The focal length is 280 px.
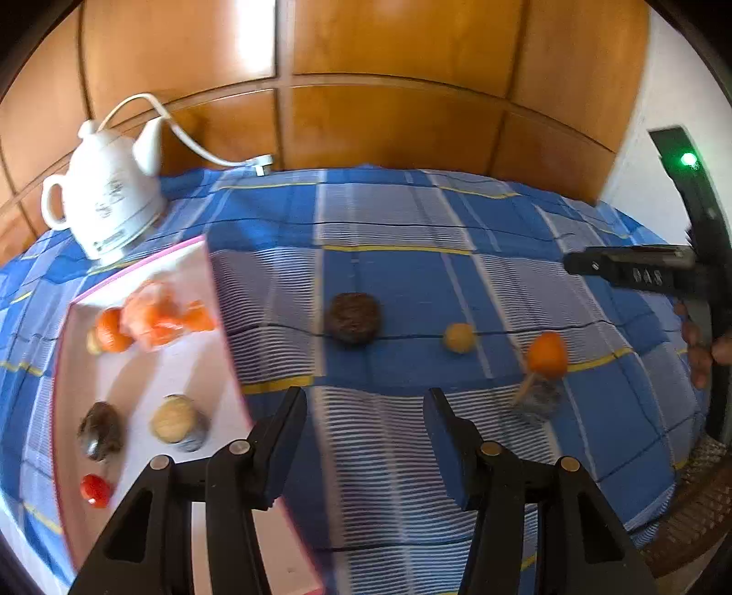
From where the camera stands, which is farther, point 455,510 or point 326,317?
point 326,317

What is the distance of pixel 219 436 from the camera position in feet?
0.507

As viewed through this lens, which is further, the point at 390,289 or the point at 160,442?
the point at 390,289

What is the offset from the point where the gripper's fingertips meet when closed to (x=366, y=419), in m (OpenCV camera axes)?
(0.002, 0.026, 0.032)

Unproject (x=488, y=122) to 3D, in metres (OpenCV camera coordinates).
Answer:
(0.226, -0.354, 0.379)

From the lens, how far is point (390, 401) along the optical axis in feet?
0.615

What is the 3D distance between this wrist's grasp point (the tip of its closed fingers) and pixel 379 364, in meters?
0.076

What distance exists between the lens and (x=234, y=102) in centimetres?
31.0

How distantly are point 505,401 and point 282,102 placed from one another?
488 mm

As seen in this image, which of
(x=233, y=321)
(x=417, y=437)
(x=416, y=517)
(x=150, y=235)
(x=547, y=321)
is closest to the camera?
(x=416, y=517)

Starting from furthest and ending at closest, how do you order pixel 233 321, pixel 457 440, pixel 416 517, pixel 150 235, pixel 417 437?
pixel 150 235
pixel 233 321
pixel 417 437
pixel 416 517
pixel 457 440

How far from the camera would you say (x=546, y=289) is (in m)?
0.275

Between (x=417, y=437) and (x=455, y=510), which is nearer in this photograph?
(x=455, y=510)

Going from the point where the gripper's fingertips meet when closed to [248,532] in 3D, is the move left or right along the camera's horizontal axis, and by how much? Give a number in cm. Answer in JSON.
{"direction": "left", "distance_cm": 2.6}

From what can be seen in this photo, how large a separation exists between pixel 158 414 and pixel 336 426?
0.373 feet

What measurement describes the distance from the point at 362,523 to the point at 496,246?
12.60 inches

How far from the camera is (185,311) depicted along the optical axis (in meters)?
0.181

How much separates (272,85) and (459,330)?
1.436 ft

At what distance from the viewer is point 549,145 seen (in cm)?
40.2

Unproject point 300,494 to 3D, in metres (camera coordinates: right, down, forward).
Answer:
(-0.038, 0.104, 0.142)

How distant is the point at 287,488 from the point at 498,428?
15.0 cm

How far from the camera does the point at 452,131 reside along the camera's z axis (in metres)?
0.396

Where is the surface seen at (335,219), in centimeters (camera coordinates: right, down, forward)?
(-3.3, -11.8, 31.7)

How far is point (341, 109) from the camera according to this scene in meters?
0.355

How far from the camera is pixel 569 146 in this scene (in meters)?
0.397

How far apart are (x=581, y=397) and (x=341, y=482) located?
215 mm

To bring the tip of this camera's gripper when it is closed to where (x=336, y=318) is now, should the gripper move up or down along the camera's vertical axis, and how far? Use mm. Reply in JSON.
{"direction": "up", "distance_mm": 35}
